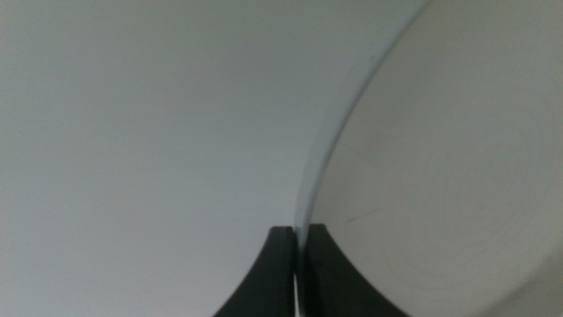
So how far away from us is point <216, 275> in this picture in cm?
26.1
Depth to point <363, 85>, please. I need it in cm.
12.0
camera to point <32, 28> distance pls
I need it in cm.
21.5
